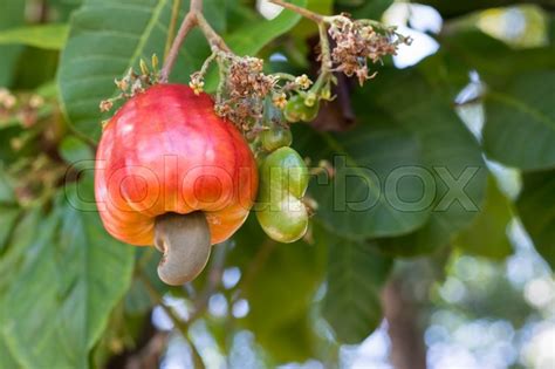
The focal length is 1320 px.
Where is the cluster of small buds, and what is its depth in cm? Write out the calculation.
Position in the image: (362, 45)
Edges: (333, 49), (410, 40)
Size in the image = √((410 − 333)² + (49 − 40)²) = 78 px
Physical size ≈ 2.8 cm
Distance from the camera = focal length × physical size ÷ size in the image = 1320 × 2.8 ÷ 78 = 47.4 cm
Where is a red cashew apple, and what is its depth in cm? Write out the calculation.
Position in the image: (175, 178)
Edges: (156, 87), (191, 279)
Size in the image = √((191 − 156)² + (279 − 87)²) = 195 px
Physical size ≈ 6.7 cm
Distance from the camera = focal length × physical size ÷ size in the image = 1320 × 6.7 ÷ 195 = 45.4 cm
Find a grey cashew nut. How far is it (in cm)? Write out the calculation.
Position in the image: (182, 246)
Edges: (178, 285), (185, 214)
Size in the image = √((185 − 178)² + (285 − 214)²) = 71 px
Physical size ≈ 2.4 cm
Distance from the camera = focal length × physical size ÷ size in the image = 1320 × 2.4 ÷ 71 = 44.6 cm
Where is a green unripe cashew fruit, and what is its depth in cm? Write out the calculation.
Position in the image: (282, 196)
Edges: (282, 148), (283, 243)
Size in the image = √((283 − 282)² + (243 − 148)²) = 95 px
Physical size ≈ 3.3 cm
Distance from the camera = focal length × physical size ÷ size in the image = 1320 × 3.3 ÷ 95 = 45.9 cm
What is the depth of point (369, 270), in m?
0.735
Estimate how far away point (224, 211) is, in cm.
46.6
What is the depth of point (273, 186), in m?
0.466
